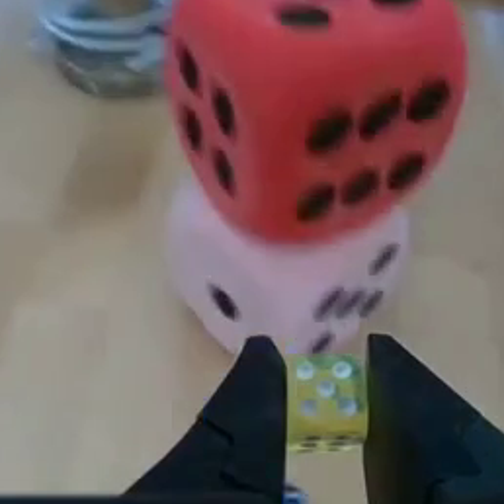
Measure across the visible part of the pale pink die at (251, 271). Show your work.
Actual size ~ 9.4 cm
Endpoints: (167, 259), (383, 290)
Size in pixels = sqrt((383 - 167)**2 + (290 - 259)**2) = 218 px
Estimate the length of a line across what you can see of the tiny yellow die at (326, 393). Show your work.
Actual size ~ 1.4 cm
Endpoints: (326, 353), (328, 449)
Size in pixels = sqrt((328 - 326)**2 + (449 - 353)**2) = 96 px
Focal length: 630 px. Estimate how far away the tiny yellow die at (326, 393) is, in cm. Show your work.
Distance from the camera = focal length * actual size / size in pixels = 630 * 1.4 / 96 = 9.2 cm
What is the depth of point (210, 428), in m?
0.07
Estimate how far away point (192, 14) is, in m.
0.20
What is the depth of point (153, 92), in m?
0.42
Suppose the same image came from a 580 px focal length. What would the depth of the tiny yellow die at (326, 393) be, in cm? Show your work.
Distance from the camera = focal length * actual size / size in pixels = 580 * 1.4 / 96 = 8.5 cm
